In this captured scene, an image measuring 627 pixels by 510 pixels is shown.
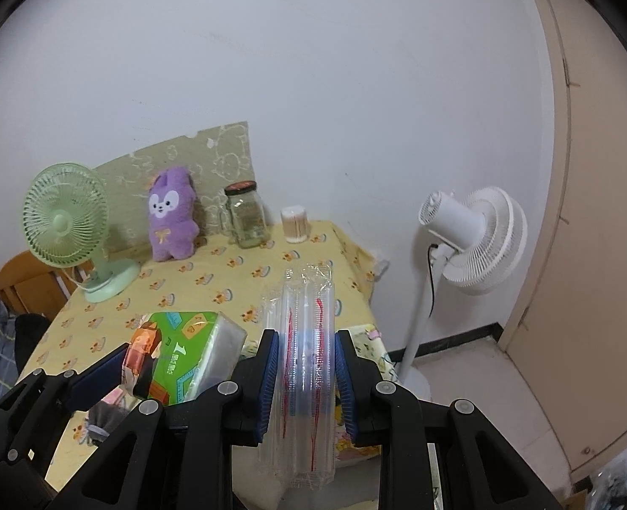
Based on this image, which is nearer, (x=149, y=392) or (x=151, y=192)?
(x=149, y=392)

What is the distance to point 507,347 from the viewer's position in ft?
3.229

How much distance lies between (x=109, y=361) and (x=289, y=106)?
0.607 meters

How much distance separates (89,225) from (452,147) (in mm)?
903

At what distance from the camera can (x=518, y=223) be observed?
452 millimetres

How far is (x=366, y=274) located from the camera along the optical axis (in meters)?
0.725

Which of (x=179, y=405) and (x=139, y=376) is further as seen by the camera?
(x=139, y=376)

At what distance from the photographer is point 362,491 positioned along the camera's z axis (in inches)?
5.75

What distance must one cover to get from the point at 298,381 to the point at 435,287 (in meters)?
0.646

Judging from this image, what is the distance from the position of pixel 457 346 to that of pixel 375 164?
3.308 feet

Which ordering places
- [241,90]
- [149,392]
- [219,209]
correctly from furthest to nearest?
[219,209]
[241,90]
[149,392]

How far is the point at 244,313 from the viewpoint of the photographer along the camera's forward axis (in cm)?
38.7

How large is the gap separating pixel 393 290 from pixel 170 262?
2.234 ft

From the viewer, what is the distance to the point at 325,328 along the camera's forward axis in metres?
0.112

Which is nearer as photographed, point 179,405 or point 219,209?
point 179,405

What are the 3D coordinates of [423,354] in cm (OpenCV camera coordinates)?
(53.0, 46.3, 110.1)

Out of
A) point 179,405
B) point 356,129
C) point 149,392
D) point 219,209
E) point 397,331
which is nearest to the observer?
point 179,405

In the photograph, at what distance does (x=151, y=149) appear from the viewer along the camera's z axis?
53.7 centimetres

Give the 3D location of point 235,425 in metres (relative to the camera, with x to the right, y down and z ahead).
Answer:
(-0.023, 0.049, 0.062)

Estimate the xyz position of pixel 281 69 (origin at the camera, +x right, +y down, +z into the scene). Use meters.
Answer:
(-0.069, -0.436, 0.497)

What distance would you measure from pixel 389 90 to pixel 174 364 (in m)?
0.691

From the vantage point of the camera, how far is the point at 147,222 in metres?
0.624

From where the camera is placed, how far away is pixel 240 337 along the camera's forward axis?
4.64 inches
